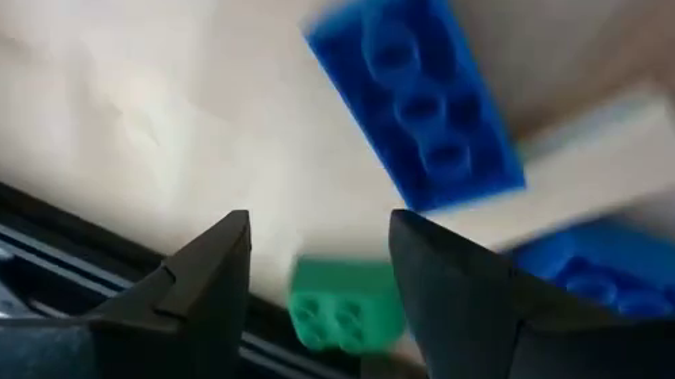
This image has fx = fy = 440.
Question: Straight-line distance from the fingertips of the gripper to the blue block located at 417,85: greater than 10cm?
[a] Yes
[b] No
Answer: b

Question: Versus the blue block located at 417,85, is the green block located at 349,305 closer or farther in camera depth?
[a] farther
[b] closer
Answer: a

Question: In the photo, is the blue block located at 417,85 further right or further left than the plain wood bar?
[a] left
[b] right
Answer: a

